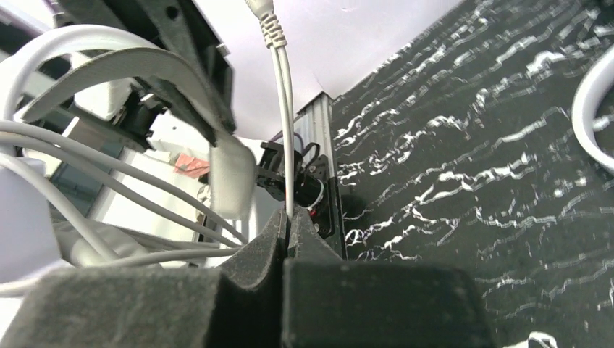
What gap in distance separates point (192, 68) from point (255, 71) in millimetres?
607

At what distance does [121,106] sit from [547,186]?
589 mm

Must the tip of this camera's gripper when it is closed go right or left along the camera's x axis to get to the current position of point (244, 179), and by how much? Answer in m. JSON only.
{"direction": "left", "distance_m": 0.039}

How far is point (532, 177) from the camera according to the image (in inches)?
13.87

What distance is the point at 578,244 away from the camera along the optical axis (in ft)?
0.968

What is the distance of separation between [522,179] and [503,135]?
7.2 cm

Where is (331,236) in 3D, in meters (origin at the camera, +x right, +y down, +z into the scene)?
(0.043, 0.103, 0.548)

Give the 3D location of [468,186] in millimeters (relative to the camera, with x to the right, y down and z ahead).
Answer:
(208, 12, 405)

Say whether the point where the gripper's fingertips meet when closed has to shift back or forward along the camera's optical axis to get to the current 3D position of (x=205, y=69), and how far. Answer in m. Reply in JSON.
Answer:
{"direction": "forward", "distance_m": 0.073}

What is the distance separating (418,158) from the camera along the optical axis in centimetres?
48.7

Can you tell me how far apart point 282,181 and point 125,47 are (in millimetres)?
352

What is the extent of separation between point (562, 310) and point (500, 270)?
2.38 inches

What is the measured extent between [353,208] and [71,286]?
518 mm

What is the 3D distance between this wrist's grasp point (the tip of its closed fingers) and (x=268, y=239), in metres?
0.050

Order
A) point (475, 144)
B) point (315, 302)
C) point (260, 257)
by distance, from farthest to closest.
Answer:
point (475, 144)
point (260, 257)
point (315, 302)

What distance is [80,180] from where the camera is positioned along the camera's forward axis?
2.180m

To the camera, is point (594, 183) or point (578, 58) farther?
point (578, 58)

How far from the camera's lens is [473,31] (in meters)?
0.533

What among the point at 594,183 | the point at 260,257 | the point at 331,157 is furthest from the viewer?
the point at 331,157

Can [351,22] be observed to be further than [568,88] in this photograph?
Yes

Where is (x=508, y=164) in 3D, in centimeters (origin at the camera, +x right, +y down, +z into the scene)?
(24.6, -1.6, 38.0)

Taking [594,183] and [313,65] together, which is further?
[313,65]

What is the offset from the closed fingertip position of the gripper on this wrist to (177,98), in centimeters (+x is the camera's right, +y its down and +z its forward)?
(-7.4, -6.8, 4.9)

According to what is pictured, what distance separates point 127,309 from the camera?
0.031 metres

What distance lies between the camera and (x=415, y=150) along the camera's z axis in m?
0.500

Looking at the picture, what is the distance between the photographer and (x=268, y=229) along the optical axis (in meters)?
0.112

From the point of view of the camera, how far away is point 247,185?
0.240 metres
